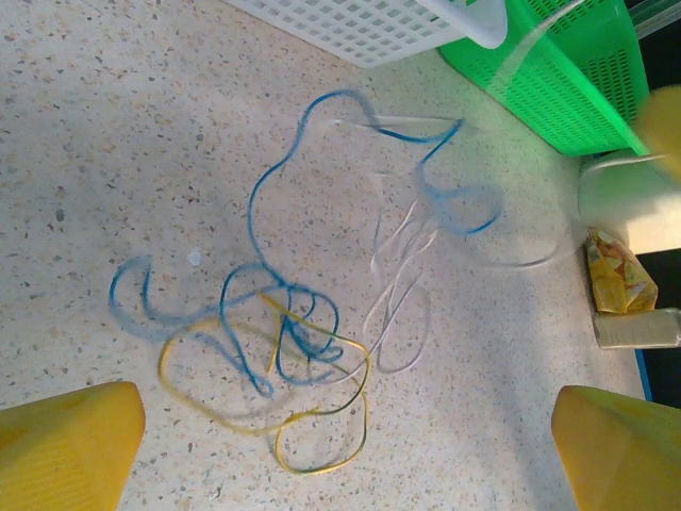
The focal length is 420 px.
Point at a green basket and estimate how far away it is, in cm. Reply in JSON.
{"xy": [578, 87], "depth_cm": 39.7}
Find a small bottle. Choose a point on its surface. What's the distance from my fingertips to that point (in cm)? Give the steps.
Where the fingertips would meet: pixel (345, 407), depth ≈ 9.3 cm
Small bottle: pixel (651, 329), depth ≈ 47.6 cm
Forward = object depth - fingertip depth = 47.6 - 9.3 = 38.3 cm
Right of the fingertips ≈ 36.0 cm
Down from the fingertips ≈ 5.2 cm
Straight-line distance = √(forward² + right² + down²) = √(38.3² + 36.0² + 5.2²) = 52.8 cm
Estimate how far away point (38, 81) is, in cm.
19.2
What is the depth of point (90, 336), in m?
0.184
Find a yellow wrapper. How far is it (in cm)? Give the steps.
Position in the image: (625, 290)
Edges: (616, 240), (628, 312)
Span in the image = √((628 - 616)² + (312 - 240)²) = 73 px
True span ≈ 9.4 cm
Depth = focal length · true span / span in the image = 420 · 9.4 / 73 = 54.1 cm
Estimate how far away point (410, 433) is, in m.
0.291
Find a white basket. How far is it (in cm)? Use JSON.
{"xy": [369, 32], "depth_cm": 27.5}
